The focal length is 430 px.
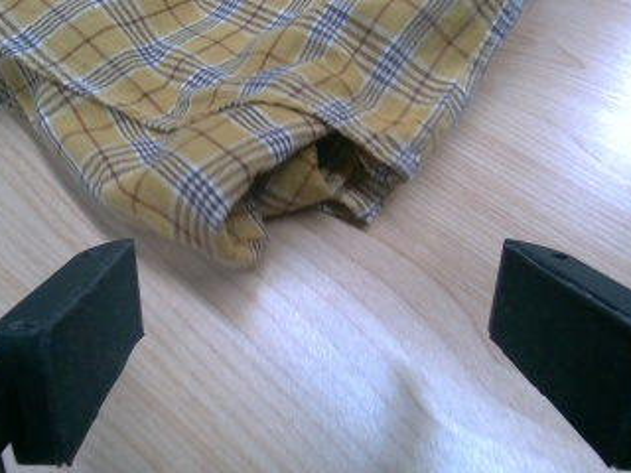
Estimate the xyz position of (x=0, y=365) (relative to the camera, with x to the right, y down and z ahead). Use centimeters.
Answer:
(-4.6, 1.9, 5.8)

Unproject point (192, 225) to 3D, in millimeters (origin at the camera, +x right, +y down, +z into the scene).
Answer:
(-37, -3, 127)

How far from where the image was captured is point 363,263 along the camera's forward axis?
0.506 feet

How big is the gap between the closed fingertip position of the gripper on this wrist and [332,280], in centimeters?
4.0

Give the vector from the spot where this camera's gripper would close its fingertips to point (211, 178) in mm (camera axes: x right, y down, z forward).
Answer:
(-30, -24, 13)

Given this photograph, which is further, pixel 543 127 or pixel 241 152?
pixel 543 127

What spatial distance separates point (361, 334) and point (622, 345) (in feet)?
0.263

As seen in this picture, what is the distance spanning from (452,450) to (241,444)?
2.37 inches

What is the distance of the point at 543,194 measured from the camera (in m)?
0.175

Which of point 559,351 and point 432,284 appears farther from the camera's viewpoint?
point 432,284

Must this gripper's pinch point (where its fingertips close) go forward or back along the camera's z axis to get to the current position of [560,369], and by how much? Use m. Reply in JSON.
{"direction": "back", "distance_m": 0.031}

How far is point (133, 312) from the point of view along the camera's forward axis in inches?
3.50

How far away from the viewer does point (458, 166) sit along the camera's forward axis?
0.178 m

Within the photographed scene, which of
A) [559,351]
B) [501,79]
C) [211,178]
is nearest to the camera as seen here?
[559,351]

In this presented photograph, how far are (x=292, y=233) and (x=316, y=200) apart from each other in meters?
0.015

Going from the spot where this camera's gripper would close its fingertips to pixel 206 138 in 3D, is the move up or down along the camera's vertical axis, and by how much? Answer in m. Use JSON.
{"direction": "up", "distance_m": 0.037}

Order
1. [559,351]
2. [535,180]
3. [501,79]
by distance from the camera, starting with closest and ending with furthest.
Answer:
[559,351]
[535,180]
[501,79]

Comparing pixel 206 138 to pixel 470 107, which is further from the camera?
pixel 470 107

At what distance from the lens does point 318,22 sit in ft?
0.560

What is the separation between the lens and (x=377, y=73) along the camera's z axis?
0.173m

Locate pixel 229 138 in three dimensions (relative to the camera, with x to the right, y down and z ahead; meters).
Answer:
(-0.027, -0.031, 0.133)

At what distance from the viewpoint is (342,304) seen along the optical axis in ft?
0.479

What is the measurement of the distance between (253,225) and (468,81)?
0.111 metres

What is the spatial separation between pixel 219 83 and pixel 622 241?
167 mm

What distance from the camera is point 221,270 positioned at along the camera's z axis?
15.0 centimetres

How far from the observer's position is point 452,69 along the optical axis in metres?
0.182

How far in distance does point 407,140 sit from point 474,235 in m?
0.043
